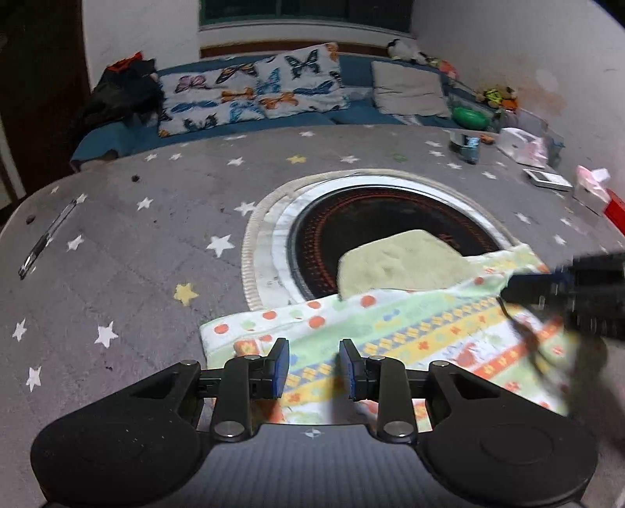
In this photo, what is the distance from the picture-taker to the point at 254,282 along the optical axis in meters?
0.230

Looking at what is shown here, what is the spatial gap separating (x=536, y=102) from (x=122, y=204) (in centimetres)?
234.7

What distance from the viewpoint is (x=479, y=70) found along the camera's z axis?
1650 mm

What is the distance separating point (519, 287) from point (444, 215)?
154 mm

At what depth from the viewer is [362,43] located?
77.88 inches

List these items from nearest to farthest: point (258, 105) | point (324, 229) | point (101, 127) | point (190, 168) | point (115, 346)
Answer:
point (115, 346)
point (324, 229)
point (190, 168)
point (101, 127)
point (258, 105)

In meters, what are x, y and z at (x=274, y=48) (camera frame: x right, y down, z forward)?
(-0.296, -1.695, 1.663)

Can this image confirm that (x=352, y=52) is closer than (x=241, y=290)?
No

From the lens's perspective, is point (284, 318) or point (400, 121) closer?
point (284, 318)

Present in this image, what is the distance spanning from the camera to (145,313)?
201mm

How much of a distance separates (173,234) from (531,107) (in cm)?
232.4

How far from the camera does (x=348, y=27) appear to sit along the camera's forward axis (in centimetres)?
188.4

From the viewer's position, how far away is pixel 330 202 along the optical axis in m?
0.318

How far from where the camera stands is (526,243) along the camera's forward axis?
0.290 metres

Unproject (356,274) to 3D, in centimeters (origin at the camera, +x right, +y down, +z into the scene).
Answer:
(3.3, -0.1, 22.7)

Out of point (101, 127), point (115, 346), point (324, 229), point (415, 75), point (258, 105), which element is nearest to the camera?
point (115, 346)

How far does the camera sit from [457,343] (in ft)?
0.563

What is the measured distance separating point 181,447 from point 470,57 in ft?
9.230

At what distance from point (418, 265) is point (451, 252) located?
0.044m

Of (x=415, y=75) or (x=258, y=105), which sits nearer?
(x=258, y=105)

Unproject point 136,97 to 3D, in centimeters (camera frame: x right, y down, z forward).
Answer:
(-91.3, -91.0, 106.9)

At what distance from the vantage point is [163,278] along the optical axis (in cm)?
22.6

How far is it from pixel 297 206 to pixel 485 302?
0.687 ft
